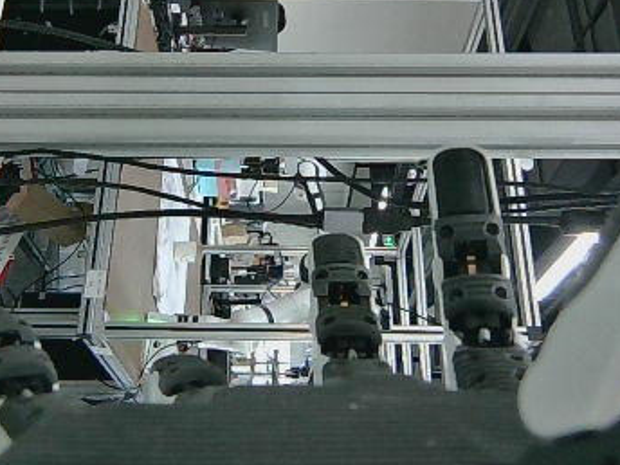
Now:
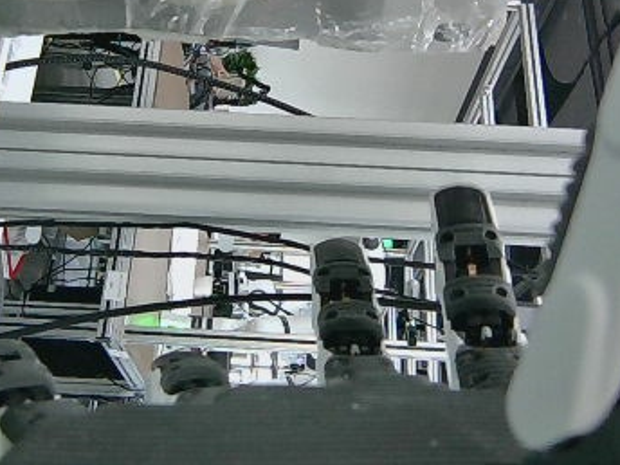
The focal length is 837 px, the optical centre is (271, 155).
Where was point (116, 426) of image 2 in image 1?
on the gripper
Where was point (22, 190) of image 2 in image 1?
out of view
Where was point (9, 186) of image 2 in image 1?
out of view
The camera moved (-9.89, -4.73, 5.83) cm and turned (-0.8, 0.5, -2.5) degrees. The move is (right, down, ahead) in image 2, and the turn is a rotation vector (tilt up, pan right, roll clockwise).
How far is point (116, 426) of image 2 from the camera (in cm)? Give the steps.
Match in image 1: it moves with the camera, so can't triangulate
Estimated depth ≈ 10.3 cm
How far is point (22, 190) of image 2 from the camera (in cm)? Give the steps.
Match in image 1: out of view, so can't triangulate
Estimated depth ≈ 44.5 cm
